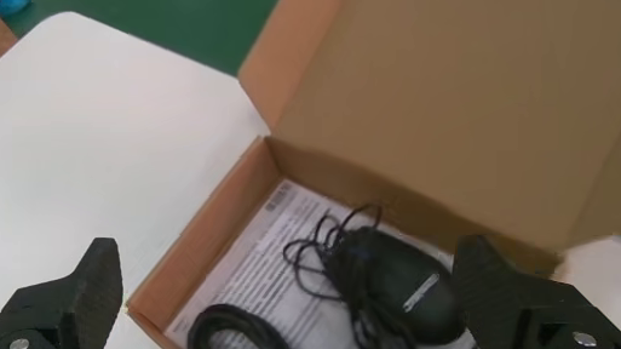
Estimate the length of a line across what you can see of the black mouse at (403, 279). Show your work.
True span: about 9.2 cm
Opposite edges: (345, 232), (464, 330)
Apparent span = sqrt((464 - 345)^2 + (330 - 232)^2) = 154 px
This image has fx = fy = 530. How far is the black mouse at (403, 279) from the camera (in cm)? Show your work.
Distance = focal length * true span / apparent span = 530 * 9.2 / 154 = 31.7 cm
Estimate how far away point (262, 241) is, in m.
0.39
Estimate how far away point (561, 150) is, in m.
0.29
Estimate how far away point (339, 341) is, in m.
0.34
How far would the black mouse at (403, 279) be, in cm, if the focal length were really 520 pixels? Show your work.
Distance = focal length * true span / apparent span = 520 * 9.2 / 154 = 31.1 cm
